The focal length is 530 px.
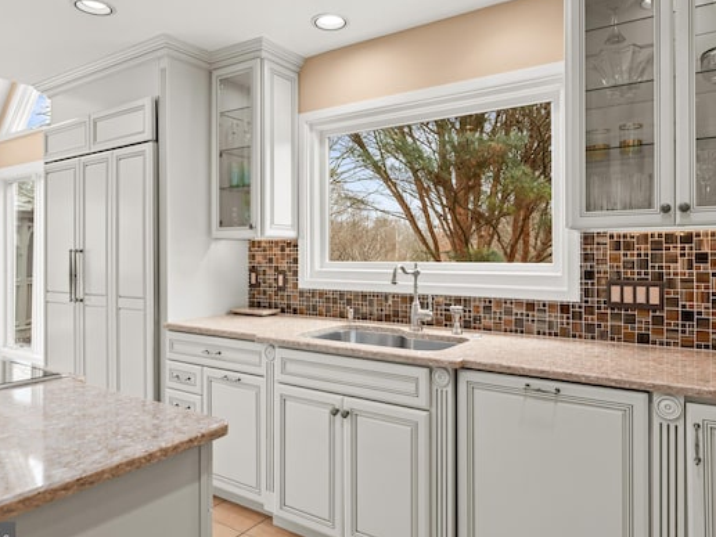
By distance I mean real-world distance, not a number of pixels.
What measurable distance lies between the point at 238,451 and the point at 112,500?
5.78 feet

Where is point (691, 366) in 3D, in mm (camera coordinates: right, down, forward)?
(1161, 339, 1846)

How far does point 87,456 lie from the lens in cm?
100

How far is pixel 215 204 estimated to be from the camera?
3.25 meters

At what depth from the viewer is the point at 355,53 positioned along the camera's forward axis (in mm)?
3054

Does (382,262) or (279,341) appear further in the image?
(382,262)

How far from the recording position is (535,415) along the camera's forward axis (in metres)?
1.86

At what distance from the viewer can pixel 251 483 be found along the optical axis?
8.74 ft

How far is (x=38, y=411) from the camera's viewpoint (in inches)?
49.8

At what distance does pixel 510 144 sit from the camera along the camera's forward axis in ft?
8.88

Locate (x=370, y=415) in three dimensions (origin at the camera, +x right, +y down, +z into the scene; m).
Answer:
(0.05, 0.61, 2.21)

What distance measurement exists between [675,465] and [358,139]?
7.53ft

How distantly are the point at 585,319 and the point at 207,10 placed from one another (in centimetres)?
236

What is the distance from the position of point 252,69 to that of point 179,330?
5.05ft

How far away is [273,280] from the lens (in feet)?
11.2

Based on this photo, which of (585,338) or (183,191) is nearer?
(585,338)

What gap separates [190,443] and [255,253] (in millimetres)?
2479

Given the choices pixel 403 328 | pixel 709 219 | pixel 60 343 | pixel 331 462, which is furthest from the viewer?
pixel 60 343

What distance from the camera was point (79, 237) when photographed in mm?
3439

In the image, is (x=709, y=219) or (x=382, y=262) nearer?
(x=709, y=219)

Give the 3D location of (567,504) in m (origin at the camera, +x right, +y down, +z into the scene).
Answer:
(0.71, 0.80, 1.81)

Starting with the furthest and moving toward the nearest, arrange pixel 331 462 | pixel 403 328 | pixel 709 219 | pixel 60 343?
pixel 60 343 > pixel 403 328 > pixel 331 462 > pixel 709 219

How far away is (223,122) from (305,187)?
64 centimetres
